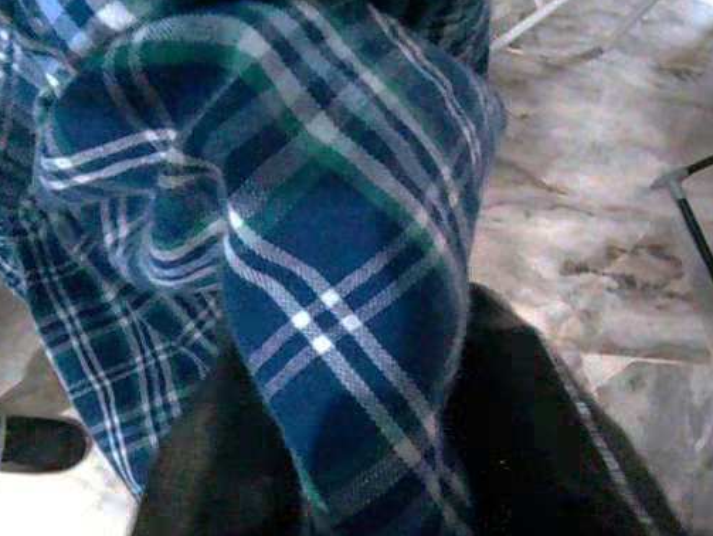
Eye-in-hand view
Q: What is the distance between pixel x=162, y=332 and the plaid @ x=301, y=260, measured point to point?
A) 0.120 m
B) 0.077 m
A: B
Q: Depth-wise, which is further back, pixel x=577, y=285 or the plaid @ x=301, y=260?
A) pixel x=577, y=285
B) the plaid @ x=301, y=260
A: A
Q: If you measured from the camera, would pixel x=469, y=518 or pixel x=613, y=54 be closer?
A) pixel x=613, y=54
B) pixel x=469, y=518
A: B
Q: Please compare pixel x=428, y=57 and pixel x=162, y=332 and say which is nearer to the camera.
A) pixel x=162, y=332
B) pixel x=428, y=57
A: B
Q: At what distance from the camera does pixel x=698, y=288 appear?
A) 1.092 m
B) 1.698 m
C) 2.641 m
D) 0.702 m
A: A
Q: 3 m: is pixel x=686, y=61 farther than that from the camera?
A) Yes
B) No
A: B
